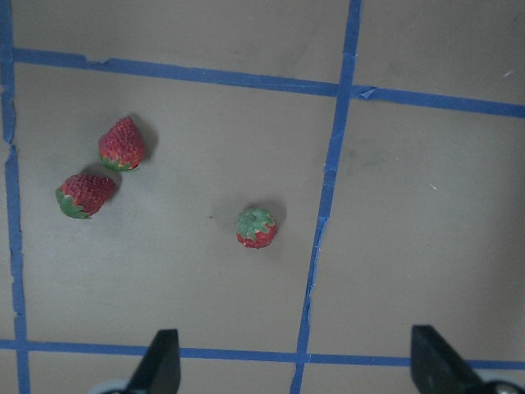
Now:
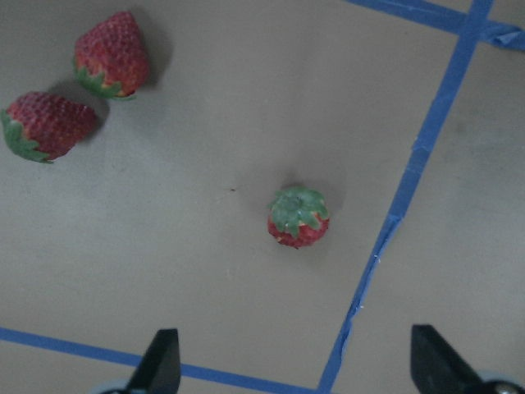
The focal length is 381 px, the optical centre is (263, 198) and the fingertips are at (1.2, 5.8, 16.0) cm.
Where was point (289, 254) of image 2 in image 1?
[256, 255]
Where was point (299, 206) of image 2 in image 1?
[254, 220]
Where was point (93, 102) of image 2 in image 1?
[111, 174]
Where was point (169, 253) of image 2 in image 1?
[174, 267]
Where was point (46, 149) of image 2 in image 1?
[87, 210]
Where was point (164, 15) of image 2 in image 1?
[150, 114]
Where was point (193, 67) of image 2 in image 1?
[172, 143]
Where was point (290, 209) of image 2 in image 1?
[248, 223]
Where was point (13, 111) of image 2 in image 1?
[64, 189]
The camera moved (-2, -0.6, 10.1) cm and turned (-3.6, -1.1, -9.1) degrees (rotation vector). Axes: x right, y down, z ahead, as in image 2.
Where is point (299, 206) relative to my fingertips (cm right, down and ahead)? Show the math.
In image 1: (254, 220)
Lens distortion: small
With the camera's turn undone = (254, 220) rotated by (3.6, 1.1, 9.1) degrees = (260, 195)
Disparity in x = 260 - 299 = -39 px
Pixels from centre = 260 - 263 = -3 px
Depth = (focal length × move right - pixels from centre × move ahead) / disparity = (381 × (-2) - (-3) × 10.1) / (-39) = (-762 - (-30.3)) / (-39) = -731.7 / (-39) = 18.8 cm
Right of the camera = (x - centre x) × depth / focal length = (299 - 263) × 18.8 / 381 = 1.8 cm
Down from the camera = (y - centre y) × depth / focal length = (206 - 198) × 18.8 / 381 = 0.4 cm
From the fingertips = (right, down, depth) - fingertips = (1.8, 0.4, 18.8) - (1.2, 5.8, 16.0) = (0.6, -5.4, 2.8) cm
Between the fingers? no
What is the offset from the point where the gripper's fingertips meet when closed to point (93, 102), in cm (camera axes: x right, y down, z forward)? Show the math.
In image 1: (111, 174)
Lens distortion: small
With the camera's turn undone = (111, 174) rotated by (3.6, 1.1, 9.1) degrees = (126, 127)
Disparity in x = 126 - 93 = 33 px
Pixels from centre = 126 - 263 = -137 px
Depth = (focal length × move right - pixels from centre × move ahead) / disparity = (381 × (-2) - (-137) × 10.1) / 33 = (-762 - (-1383.7)) / 33 = 621.7 / 33 = 18.8 cm
Right of the camera = (x - centre x) × depth / focal length = (93 - 263) × 18.8 / 381 = -8.4 cm
Down from the camera = (y - centre y) × depth / focal length = (102 - 198) × 18.8 / 381 = -4.7 cm
From the fingertips = (right, down, depth) - fingertips = (-8.4, -4.7, 18.8) - (1.2, 5.8, 16.0) = (-9.6, -10.5, 2.8) cm
Between the fingers? no
